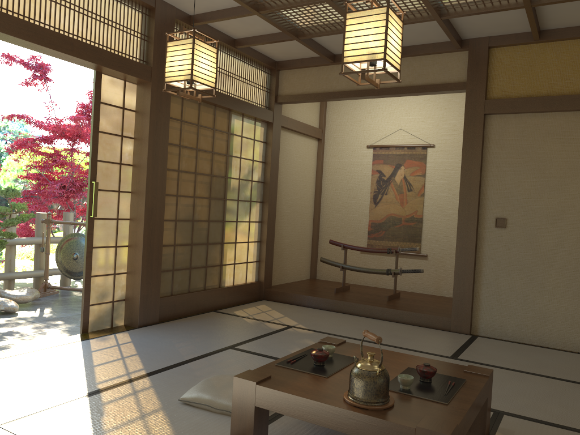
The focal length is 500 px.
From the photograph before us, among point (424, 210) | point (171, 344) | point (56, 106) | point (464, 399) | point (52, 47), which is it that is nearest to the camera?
point (464, 399)

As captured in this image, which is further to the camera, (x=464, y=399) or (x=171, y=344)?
(x=171, y=344)

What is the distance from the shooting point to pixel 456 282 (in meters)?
5.12

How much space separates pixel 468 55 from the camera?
204 inches

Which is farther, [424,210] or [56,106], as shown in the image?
[56,106]

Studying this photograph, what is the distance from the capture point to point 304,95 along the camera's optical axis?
6109mm

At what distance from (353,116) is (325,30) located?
2.42 m

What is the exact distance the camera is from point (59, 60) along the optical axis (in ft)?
33.2

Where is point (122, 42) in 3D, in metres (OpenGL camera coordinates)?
(-1.45, 1.51, -4.34)

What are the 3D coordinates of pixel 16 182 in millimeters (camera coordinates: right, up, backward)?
(-5300, 685, -9722)

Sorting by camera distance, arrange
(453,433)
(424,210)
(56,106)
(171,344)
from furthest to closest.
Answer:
(56,106) > (424,210) > (171,344) > (453,433)

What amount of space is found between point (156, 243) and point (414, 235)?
142 inches

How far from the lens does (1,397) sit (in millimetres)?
2813

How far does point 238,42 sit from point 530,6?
2.91 m

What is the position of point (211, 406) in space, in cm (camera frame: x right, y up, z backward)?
(-44, -105, -279)

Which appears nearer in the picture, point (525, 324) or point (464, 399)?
point (464, 399)

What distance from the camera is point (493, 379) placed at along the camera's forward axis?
3.66m

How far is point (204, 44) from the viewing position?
297cm

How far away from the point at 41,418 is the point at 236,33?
4.15 metres

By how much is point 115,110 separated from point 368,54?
286 cm

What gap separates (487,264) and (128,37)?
4.02m

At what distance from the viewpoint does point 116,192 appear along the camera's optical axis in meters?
4.52

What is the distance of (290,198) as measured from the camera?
6901mm
